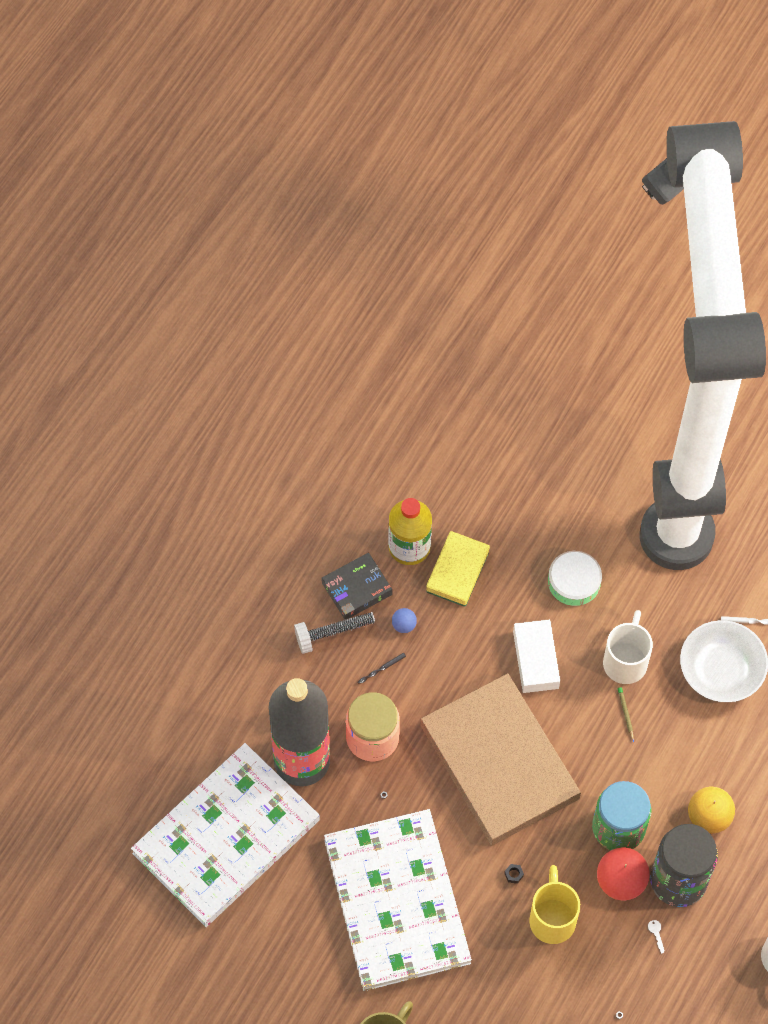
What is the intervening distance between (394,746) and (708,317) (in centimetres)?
87.8

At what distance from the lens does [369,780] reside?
4.109 meters

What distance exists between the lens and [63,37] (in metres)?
4.691

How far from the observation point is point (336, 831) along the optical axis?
4.074 meters

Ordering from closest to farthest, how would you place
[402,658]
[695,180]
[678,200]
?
[695,180] → [402,658] → [678,200]

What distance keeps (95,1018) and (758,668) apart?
1.165 m

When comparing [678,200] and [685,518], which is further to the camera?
[678,200]

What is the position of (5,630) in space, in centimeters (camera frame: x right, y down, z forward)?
(-60.4, 18.9, 421.2)

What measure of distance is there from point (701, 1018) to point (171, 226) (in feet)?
5.286

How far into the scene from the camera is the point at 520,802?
4.059 metres

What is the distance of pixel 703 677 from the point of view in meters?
4.179

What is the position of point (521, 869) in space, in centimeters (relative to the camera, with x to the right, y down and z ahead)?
(21.0, 54.7, 403.5)

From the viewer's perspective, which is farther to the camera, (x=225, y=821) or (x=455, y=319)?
(x=455, y=319)

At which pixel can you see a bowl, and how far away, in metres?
(724,661), 4.191 metres

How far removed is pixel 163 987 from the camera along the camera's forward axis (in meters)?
3.970

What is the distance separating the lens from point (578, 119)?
4623 millimetres

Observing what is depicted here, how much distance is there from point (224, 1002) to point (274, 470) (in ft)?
2.916

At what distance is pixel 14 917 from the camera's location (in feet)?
13.170
